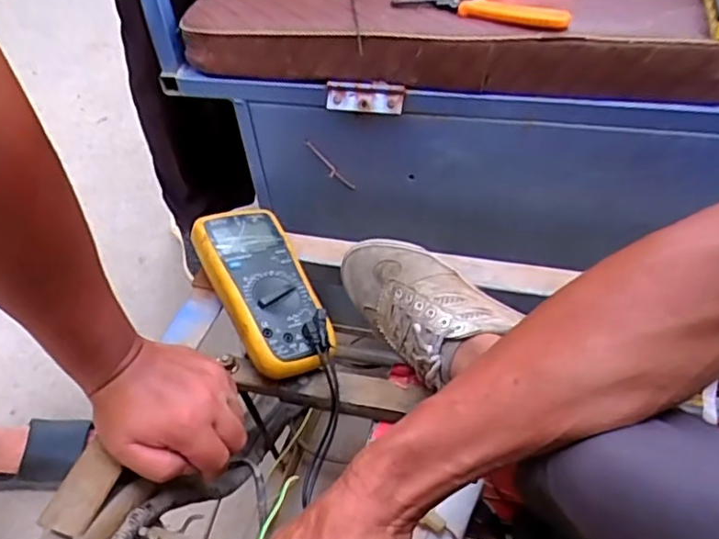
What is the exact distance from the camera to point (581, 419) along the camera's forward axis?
1.017 ft

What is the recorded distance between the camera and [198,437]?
453 mm

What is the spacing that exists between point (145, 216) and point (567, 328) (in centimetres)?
118.4

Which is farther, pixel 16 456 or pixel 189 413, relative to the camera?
pixel 16 456

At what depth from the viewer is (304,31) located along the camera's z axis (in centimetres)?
55.7

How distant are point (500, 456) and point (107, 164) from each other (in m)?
1.379

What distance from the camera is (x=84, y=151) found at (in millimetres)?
1516

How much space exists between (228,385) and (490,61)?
1.144ft

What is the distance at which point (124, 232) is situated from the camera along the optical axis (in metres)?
1.317

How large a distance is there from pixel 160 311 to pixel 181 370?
75.7 cm

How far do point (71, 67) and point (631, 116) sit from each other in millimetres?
1636

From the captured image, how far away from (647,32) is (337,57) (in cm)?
25.3

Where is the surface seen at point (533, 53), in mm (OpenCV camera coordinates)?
(142, -174, 512)

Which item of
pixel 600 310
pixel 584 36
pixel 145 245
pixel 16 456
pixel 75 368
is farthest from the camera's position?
pixel 145 245

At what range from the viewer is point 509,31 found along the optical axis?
1.683 ft

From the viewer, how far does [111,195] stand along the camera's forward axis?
1.398 metres

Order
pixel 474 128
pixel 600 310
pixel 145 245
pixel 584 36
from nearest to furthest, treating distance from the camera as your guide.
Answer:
pixel 600 310, pixel 584 36, pixel 474 128, pixel 145 245

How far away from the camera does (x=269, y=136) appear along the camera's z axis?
64.1cm

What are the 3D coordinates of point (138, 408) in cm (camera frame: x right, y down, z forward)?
(-16.8, 10.6, 45.2)

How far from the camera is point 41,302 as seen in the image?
1.320 ft

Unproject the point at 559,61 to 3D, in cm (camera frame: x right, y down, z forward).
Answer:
(16.1, -16.6, 50.7)

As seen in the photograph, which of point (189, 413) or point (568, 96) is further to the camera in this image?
point (568, 96)

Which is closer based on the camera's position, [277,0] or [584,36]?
[584,36]
